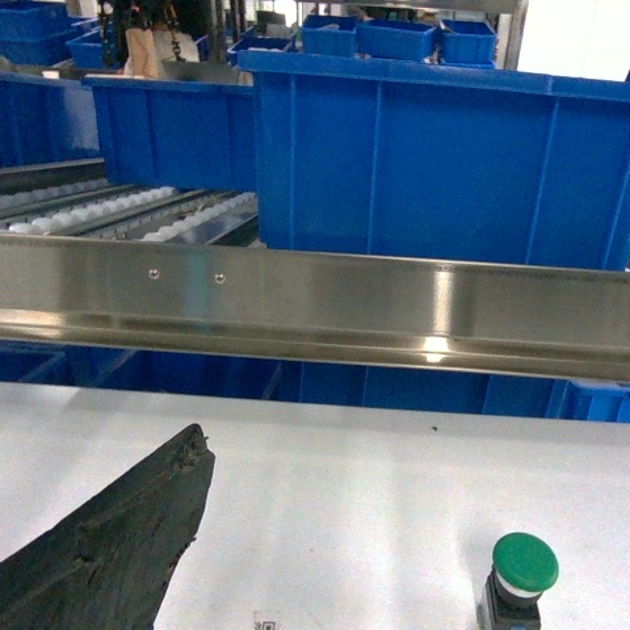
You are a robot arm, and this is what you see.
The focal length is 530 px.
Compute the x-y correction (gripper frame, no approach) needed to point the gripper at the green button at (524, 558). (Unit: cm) Right 7.5 centimeters, down 20.2 centimeters.
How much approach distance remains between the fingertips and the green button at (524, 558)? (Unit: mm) 125 millimeters.
